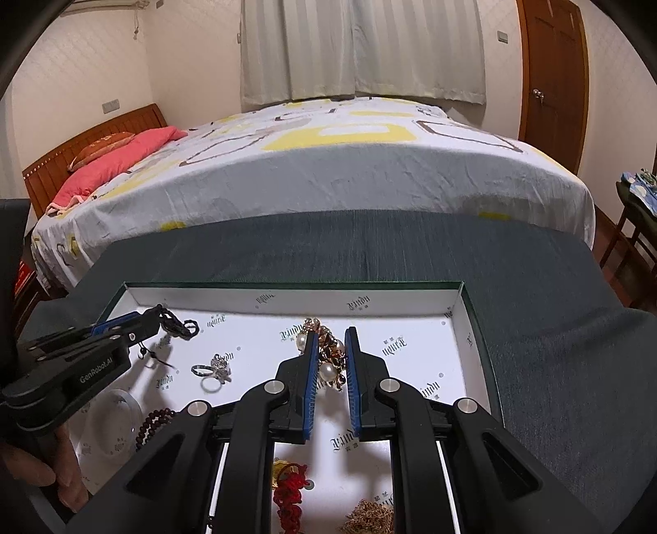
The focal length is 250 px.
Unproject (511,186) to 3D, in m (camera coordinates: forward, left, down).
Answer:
(0.302, -0.281, -0.140)

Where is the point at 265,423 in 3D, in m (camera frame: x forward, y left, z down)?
(0.058, 0.018, 0.040)

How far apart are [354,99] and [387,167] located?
55.19 inches

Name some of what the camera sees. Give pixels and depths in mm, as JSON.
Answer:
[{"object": "gold pearl brooch", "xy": [328, 357], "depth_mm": 124}]

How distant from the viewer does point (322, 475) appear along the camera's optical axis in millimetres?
111

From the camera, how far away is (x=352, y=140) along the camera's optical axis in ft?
1.111

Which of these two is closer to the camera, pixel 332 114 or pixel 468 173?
pixel 468 173

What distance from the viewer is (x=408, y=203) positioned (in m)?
0.346

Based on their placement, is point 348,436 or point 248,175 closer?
point 348,436

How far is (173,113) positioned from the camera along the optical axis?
1.446 m

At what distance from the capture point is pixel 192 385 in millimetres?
158

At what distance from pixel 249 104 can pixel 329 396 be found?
189.5 centimetres

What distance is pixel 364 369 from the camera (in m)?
0.085

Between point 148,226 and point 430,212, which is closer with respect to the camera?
point 430,212

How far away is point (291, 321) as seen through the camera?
197 millimetres

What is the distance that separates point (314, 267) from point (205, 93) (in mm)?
2000

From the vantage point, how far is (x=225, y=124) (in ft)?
3.493

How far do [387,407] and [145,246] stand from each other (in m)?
0.475
